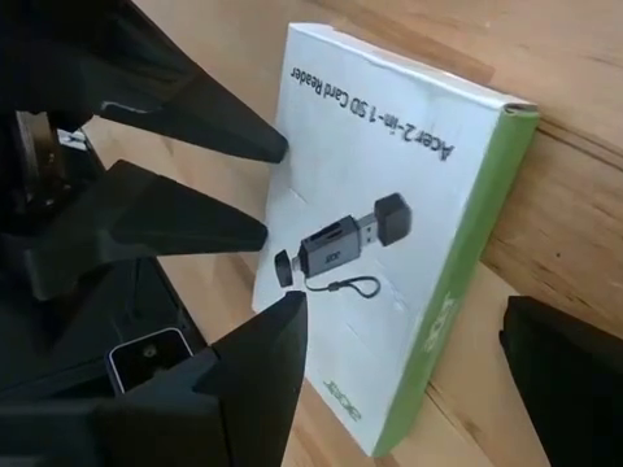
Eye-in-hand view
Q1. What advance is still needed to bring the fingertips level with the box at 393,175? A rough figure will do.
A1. 1 cm

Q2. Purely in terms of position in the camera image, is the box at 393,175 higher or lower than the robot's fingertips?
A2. Higher

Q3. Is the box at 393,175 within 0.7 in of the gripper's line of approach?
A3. No

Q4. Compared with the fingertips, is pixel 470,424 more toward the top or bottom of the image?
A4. Bottom

